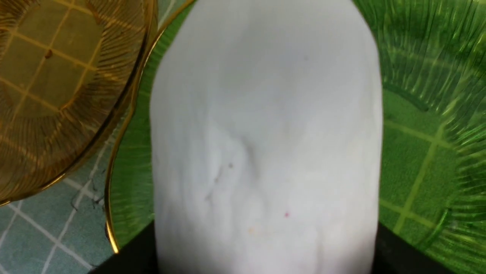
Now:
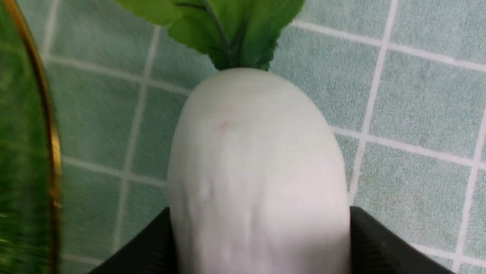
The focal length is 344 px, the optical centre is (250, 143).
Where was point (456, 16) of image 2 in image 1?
out of view
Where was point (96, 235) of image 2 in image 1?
out of view
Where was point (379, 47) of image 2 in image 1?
out of view
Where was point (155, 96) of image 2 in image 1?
out of view
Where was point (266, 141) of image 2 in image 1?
out of view
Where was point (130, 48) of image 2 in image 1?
out of view
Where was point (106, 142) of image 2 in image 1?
out of view
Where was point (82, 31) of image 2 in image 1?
out of view
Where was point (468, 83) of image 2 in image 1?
out of view
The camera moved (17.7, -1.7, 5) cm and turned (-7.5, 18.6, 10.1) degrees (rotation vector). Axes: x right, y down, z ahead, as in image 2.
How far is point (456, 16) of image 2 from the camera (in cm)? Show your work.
Match in image 1: out of view, so can't triangulate
Depth: about 14.5 cm
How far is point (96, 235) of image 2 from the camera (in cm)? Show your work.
Match in image 1: out of view, so can't triangulate
Depth: about 14.9 cm
